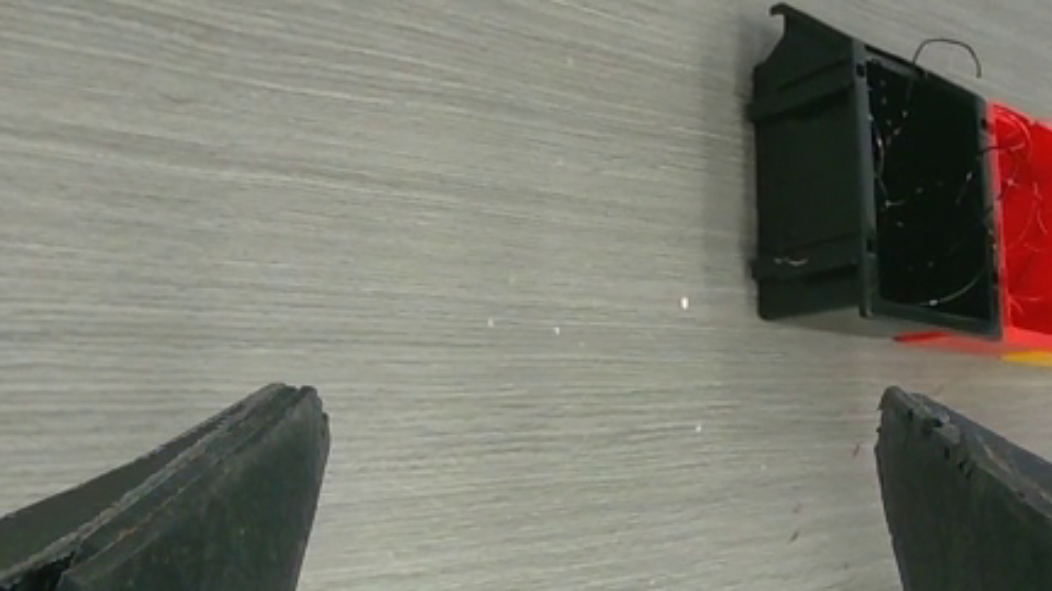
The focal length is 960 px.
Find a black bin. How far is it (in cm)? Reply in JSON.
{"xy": [831, 238], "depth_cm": 47.0}
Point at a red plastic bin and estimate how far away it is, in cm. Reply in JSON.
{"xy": [1048, 274], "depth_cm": 60.9}
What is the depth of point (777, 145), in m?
0.514
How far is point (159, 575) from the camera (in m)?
0.094
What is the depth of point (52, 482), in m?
0.296
